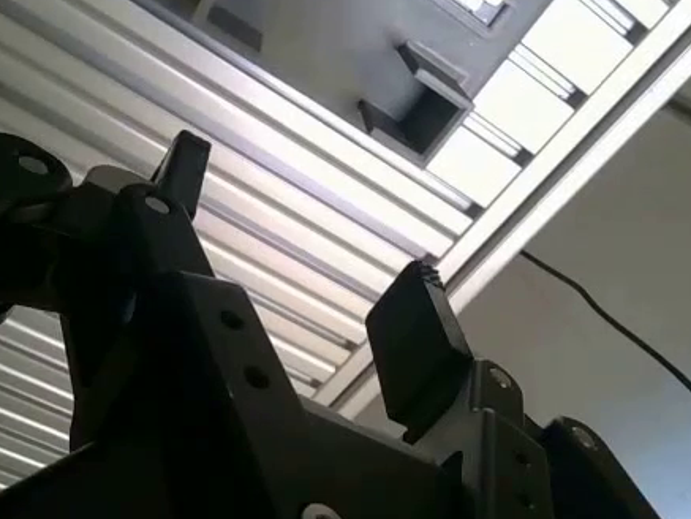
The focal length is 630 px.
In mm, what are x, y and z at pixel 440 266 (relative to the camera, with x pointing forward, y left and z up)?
(387, -57, -4)

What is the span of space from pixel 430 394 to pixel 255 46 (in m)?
0.20

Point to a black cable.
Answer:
(633, 340)

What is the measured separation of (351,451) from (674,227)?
151.2 cm

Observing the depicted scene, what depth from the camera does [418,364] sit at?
0.430 feet

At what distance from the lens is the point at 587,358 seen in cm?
162.2

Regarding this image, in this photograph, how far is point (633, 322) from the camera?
5.129 ft

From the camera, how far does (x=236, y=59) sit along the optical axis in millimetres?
308

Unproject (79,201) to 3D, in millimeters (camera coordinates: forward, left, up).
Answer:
(104, 46, 10)

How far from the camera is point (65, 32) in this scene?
28.9 centimetres

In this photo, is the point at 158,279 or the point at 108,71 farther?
the point at 108,71

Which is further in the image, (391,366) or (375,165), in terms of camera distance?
(375,165)

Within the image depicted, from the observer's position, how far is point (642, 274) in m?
1.48

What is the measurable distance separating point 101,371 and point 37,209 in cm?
2.8

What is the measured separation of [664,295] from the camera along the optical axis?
152.5 cm

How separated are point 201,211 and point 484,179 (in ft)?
0.53

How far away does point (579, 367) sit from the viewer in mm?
1638

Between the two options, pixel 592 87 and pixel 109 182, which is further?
pixel 592 87
